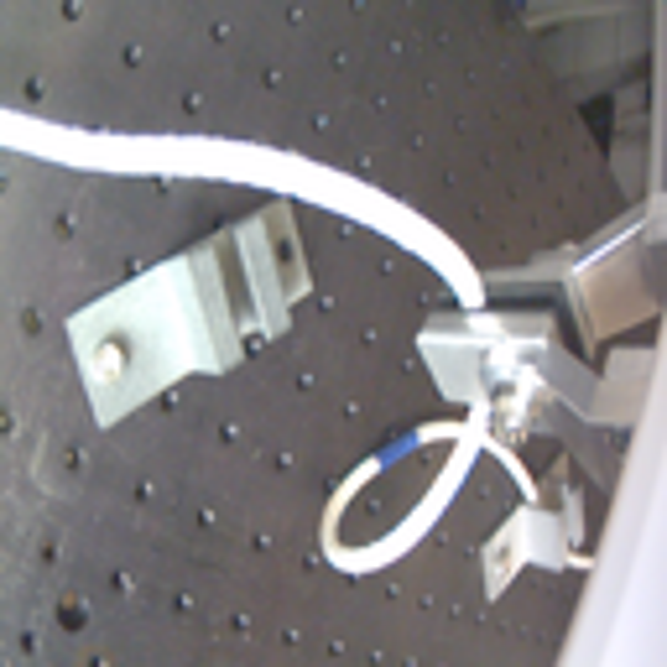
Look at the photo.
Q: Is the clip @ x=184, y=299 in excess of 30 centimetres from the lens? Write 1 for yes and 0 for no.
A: 0
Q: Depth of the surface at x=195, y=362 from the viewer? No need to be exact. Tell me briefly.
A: 18 centimetres from the camera.
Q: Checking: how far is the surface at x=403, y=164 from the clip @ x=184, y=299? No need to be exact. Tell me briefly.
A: Somewhere around 12 centimetres.
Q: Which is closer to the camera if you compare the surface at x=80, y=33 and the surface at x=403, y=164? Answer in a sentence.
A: The nearer one is the surface at x=80, y=33.
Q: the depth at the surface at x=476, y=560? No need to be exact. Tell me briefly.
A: 28 centimetres from the camera.
